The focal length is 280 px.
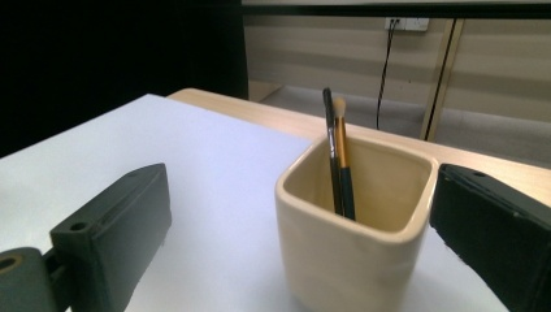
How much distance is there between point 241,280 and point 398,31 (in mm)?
1307

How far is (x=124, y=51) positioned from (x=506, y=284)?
3.673ft

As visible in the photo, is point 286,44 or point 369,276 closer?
point 369,276

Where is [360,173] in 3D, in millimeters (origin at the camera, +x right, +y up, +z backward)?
(64, -14, -212)

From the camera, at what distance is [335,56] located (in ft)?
4.733

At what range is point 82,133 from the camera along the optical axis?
1.633 feet

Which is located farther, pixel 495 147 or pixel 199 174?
pixel 495 147

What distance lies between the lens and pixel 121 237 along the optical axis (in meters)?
0.065

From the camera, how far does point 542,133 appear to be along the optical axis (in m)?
1.296

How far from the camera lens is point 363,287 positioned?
0.153m

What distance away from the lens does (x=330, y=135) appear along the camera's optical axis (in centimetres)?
20.3

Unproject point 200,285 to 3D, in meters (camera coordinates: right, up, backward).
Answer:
(-0.063, -0.111, -0.239)

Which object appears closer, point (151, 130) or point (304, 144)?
point (304, 144)

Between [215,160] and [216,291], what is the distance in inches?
7.57

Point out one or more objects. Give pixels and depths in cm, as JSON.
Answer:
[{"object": "cup", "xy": [351, 259], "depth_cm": 14.5}]

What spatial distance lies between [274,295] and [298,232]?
0.095 meters

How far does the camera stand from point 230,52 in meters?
1.296

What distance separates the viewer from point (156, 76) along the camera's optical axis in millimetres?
1083
